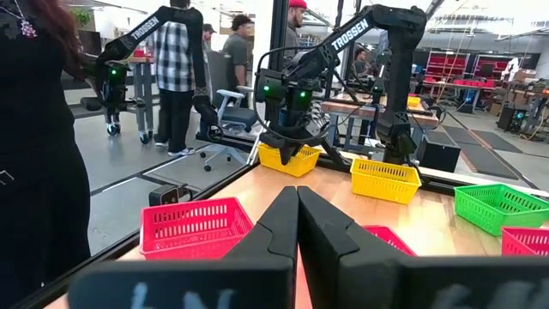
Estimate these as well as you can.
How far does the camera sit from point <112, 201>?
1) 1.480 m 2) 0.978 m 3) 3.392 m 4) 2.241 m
4) 2.241 m
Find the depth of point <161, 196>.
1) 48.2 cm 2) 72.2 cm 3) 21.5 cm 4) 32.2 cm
1) 48.2 cm
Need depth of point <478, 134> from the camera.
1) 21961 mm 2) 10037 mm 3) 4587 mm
3) 4587 mm
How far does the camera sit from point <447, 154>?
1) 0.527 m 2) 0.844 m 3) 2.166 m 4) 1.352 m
3) 2.166 m
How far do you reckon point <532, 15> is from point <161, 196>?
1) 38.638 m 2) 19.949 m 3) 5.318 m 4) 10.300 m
3) 5.318 m
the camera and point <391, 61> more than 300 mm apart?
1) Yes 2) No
1) Yes
